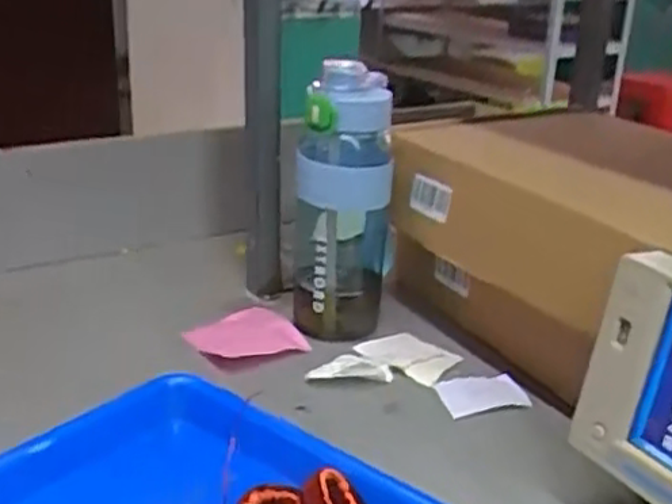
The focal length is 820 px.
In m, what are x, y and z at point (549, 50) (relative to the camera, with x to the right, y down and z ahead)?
(0.688, -0.648, 2.648)

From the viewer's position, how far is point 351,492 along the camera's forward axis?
477 mm

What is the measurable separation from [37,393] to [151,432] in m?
0.236

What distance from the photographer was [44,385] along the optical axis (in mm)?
730

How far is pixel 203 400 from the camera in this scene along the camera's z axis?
0.550 meters

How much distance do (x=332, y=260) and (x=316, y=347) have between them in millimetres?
75

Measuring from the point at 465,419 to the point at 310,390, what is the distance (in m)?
0.119

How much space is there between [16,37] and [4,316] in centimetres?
25.5

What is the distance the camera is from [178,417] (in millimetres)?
551

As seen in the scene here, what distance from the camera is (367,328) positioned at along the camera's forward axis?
723 millimetres

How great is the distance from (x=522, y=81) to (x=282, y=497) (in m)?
2.442

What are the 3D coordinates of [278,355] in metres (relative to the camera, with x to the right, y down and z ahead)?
(-0.047, 0.084, 0.661)

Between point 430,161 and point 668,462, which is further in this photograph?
point 430,161

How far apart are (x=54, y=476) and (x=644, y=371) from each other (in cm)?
35.4

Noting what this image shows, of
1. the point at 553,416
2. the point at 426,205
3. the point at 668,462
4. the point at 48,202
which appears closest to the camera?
the point at 668,462

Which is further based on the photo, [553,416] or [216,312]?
[216,312]

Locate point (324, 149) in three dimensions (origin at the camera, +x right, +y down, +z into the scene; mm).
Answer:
(-9, -81, 646)

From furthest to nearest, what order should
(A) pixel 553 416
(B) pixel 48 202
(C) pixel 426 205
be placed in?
1. (B) pixel 48 202
2. (C) pixel 426 205
3. (A) pixel 553 416

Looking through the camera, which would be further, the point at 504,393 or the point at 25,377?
the point at 25,377

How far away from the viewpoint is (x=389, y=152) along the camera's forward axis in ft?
2.182

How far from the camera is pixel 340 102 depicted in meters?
0.597

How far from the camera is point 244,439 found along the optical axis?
53.0 cm

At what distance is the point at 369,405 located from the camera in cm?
60.3
